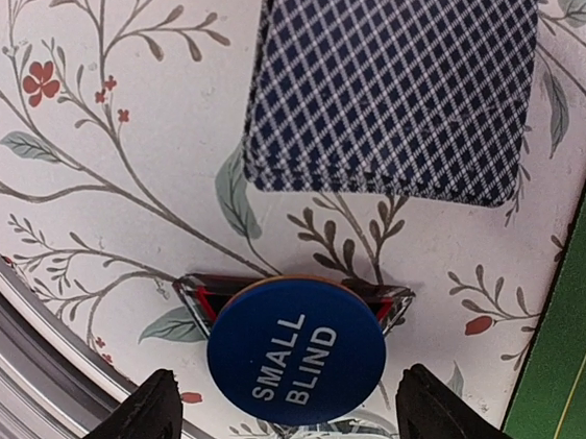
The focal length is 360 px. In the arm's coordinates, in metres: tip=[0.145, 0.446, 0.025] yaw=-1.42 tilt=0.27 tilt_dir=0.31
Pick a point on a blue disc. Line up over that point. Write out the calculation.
Blue disc: at (297, 352)
Going straight down, the gripper lands at: (288, 387)
Gap right in the image: about 0.003 m
Gap up in the image: about 0.016 m
Image right, in the arm's axes = (cos(yaw), sin(yaw)) = (cos(-1.42), sin(-1.42)) = (0.150, -0.989)
Image up, in the arm's axes = (-sin(yaw), cos(yaw)) = (0.989, 0.150)
Move = gap right * image right + gap up * image up = 0.003 * (0.150, -0.989) + 0.016 * (0.989, 0.150) = (0.016, -0.001) m
Target = tip + move = (0.145, 0.446) + (0.016, -0.001) = (0.161, 0.445) m
Distance to move = sqrt(0.016^2 + (-0.001)^2) = 0.016 m
Lined up already (within 0.02 m)? 0.016 < 0.02, so yes
